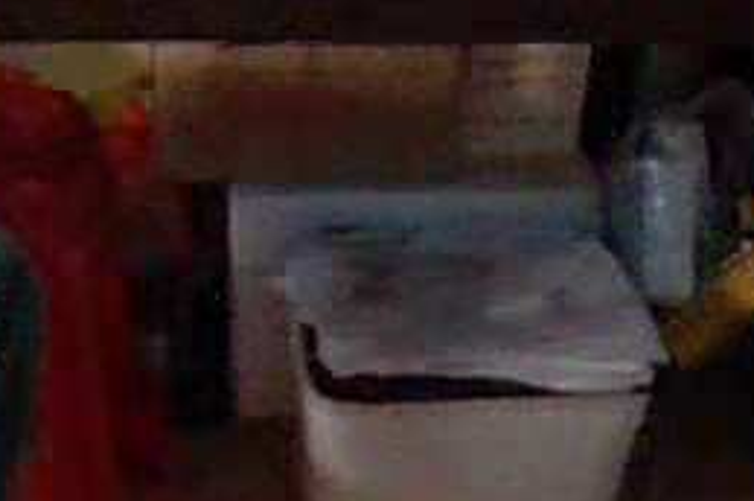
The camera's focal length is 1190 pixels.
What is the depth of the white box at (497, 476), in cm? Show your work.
Actual span ≈ 28.7 cm
Endpoints: (306, 464), (617, 485)
Span in pixels = √((617 - 306)² + (485 - 464)²) = 312 px
Depth = focal length × actual span / span in pixels = 1190 × 28.7 / 312 = 109.5 cm
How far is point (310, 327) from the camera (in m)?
1.03
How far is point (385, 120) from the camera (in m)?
1.15
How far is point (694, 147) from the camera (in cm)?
113.5
